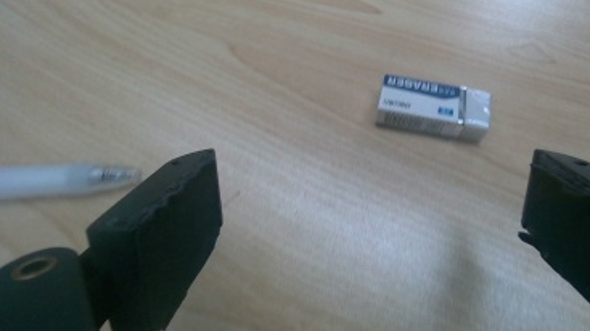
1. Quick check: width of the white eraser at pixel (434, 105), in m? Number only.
0.020
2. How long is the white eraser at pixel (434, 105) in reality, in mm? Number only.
43
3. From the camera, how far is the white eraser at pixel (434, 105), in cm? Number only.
13.5
